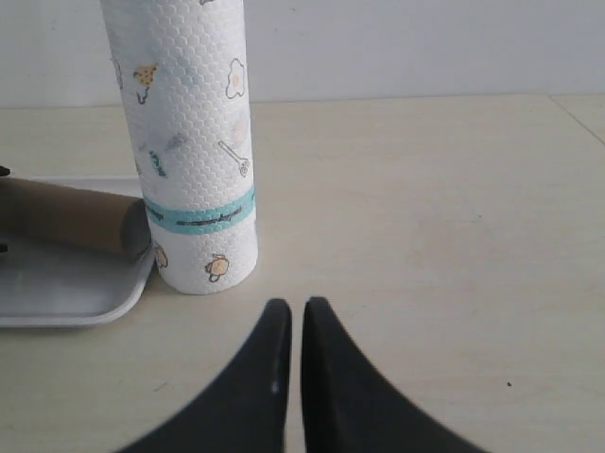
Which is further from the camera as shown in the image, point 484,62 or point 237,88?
point 484,62

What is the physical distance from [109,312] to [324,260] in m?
0.174

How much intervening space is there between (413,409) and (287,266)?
327mm

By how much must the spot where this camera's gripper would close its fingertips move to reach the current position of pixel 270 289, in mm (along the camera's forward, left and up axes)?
(254, 24, -34)

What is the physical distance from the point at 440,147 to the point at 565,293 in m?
0.246

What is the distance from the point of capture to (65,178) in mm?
506

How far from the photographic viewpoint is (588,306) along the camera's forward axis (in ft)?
1.159

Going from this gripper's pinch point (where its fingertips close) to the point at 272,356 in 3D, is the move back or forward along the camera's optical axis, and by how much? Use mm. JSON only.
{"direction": "back", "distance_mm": 33}

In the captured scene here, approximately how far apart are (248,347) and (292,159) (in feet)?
1.533

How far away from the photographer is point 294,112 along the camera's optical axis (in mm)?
660

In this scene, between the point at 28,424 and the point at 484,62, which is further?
the point at 484,62

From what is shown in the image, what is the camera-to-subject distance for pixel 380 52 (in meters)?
0.644

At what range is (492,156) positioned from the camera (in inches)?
21.46

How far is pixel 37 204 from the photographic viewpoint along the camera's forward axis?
0.412 m

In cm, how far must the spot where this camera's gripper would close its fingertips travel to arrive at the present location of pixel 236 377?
4.2

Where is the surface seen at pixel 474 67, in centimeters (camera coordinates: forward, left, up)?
(66.1, -24.4, 19.7)

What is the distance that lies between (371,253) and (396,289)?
4.6cm

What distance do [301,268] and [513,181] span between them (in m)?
0.262

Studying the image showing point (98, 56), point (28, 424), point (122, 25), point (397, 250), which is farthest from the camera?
point (98, 56)

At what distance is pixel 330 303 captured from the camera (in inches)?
14.13

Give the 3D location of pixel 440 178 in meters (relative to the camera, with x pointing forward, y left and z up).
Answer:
(0.506, -0.152, 0.031)

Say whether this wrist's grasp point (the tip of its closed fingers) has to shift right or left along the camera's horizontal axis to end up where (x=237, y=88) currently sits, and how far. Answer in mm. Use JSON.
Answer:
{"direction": "left", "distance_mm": 40}

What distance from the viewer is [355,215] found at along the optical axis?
45.4 cm

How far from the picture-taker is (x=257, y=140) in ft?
1.938

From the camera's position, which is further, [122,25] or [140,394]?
[140,394]

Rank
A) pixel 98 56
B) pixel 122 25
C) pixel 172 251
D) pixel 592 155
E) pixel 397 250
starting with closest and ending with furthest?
1. pixel 122 25
2. pixel 172 251
3. pixel 397 250
4. pixel 592 155
5. pixel 98 56

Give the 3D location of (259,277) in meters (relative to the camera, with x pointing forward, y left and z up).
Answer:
(0.384, 0.034, -0.059)
